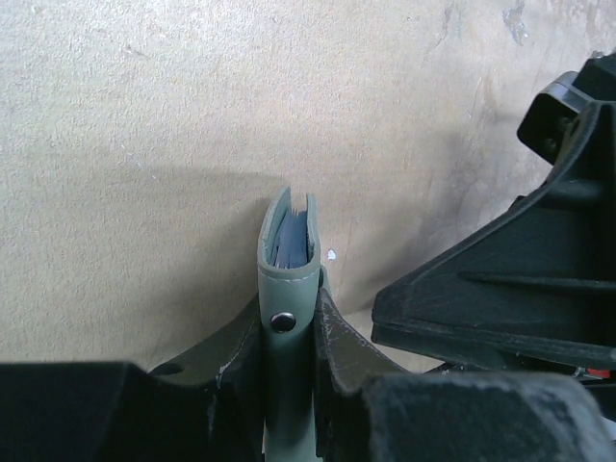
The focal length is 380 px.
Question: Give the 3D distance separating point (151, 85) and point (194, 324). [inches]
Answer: 3.8 inches

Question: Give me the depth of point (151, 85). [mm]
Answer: 137 millimeters

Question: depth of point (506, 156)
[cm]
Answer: 28.9 centimeters

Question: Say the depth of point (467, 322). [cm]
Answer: 13.3 centimeters

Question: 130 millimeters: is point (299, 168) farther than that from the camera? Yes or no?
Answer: yes

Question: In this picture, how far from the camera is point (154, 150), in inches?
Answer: 5.5 inches

